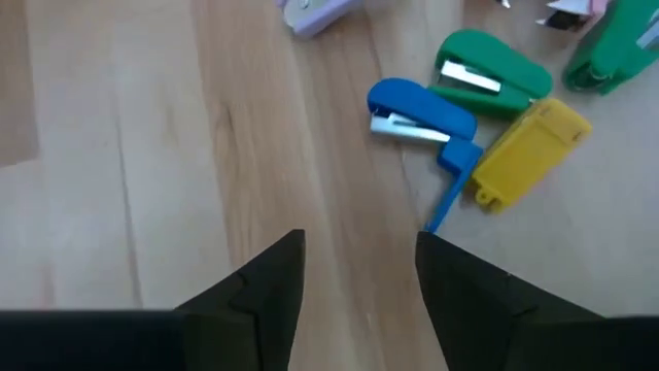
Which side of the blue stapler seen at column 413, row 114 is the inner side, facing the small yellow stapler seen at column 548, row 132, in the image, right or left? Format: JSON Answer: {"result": "right"}
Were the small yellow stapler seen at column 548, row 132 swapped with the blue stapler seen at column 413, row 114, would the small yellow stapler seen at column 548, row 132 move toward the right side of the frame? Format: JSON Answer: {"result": "no"}
